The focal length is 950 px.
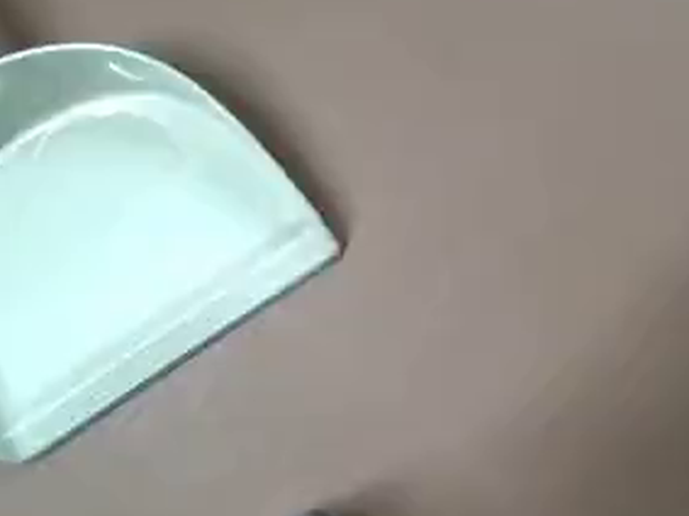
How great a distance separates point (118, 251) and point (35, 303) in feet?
0.18

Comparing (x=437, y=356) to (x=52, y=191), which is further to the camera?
(x=52, y=191)

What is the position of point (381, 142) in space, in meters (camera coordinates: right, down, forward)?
(0.022, -0.063, 0.532)

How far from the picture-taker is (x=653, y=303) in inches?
19.91

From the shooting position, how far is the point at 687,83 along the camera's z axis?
50.5cm

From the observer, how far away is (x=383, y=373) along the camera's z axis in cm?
52.9

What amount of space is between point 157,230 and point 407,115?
0.506 ft

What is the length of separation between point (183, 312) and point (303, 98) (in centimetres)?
13.7

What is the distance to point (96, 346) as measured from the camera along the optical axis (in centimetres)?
55.3

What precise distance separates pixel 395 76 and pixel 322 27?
4.9cm

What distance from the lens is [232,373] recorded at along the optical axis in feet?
1.78

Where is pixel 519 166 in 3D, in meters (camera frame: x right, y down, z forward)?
(0.097, -0.050, 0.519)

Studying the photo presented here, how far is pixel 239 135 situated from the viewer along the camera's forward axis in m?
0.53

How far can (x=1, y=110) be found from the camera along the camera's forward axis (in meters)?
0.55

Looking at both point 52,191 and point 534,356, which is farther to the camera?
point 52,191

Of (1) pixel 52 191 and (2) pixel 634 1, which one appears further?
(1) pixel 52 191

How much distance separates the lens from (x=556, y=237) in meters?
0.52

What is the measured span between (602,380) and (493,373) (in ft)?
0.20

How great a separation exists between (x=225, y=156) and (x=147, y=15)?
3.56 inches

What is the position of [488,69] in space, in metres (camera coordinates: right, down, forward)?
(0.080, -0.103, 0.523)

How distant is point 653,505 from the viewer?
1.652ft
